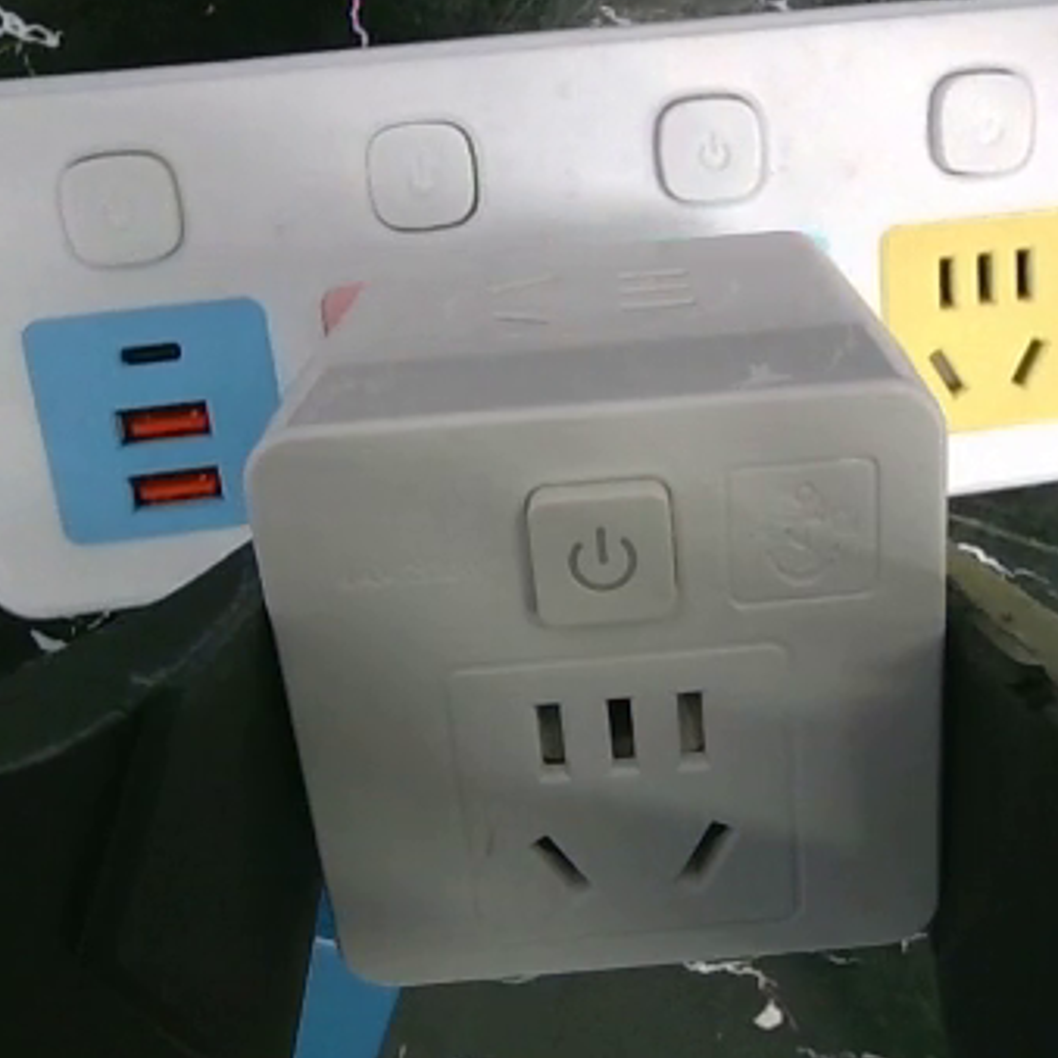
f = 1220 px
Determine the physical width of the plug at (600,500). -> 2 in
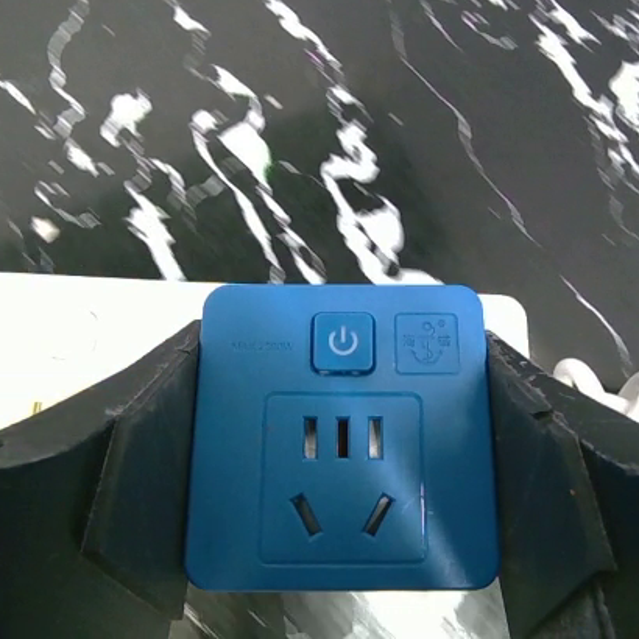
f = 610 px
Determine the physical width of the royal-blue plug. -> 2 in
